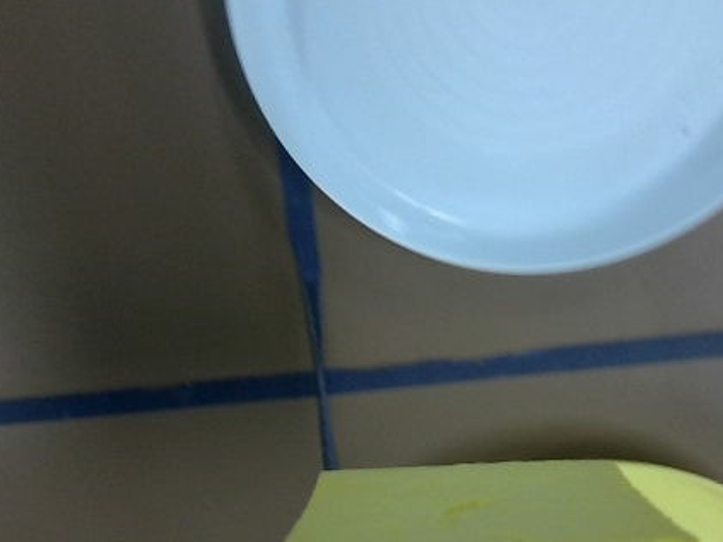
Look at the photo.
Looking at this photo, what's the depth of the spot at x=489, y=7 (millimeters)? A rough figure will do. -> 254 mm.
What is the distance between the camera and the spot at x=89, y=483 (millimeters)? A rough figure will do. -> 307 mm.
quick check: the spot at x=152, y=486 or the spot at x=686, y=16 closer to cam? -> The spot at x=686, y=16.
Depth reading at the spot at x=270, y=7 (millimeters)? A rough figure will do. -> 257 mm.
